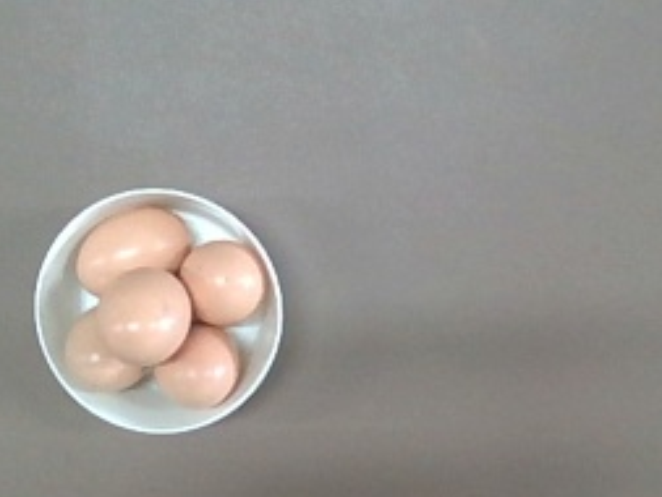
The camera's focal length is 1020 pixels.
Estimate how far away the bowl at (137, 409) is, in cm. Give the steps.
Real span ≈ 12.1 cm
Edges: (35, 311), (281, 311)
Span in the image = 281 − 35 = 246 px
Distance = focal length × real span / span in the image = 1020 × 12.1 / 246 = 50.2 cm
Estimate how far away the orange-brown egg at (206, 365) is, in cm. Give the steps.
Real span ≈ 3.9 cm
Edges: (176, 400), (230, 339)
Span in the image = √((230 − 176)² + (400 − 339)²) = 81 px
Distance = focal length × real span / span in the image = 1020 × 3.9 / 81 = 49.1 cm
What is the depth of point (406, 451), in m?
0.545
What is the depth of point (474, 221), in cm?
52.4
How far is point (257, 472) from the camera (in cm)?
54.6
